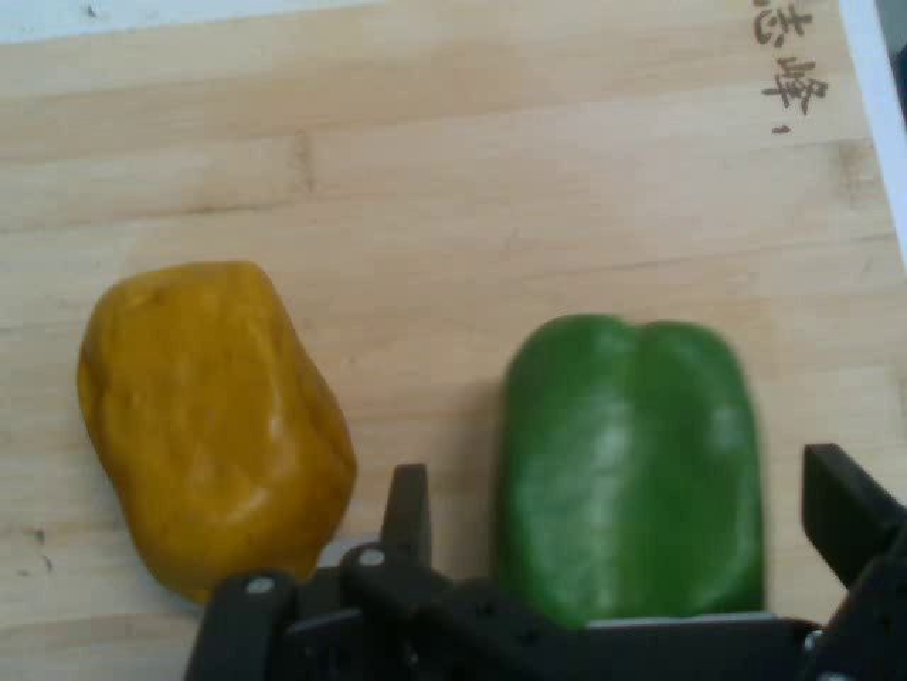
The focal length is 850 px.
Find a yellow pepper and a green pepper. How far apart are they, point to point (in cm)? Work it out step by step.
Yellow pepper: at (214, 419), depth ~ 20.6 cm
Green pepper: at (631, 468), depth ~ 19.3 cm
Offset across the image ~ 9.8 cm
Depth offset = 20.6 - 19.3 = 1.3 cm
Total distance = sqrt(offset across the image**2 + depth offset**2) = sqrt(9.8**2 + 1.3**2) = 9.9 cm
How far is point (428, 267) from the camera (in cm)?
26.5
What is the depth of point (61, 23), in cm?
29.2
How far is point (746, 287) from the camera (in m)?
0.261
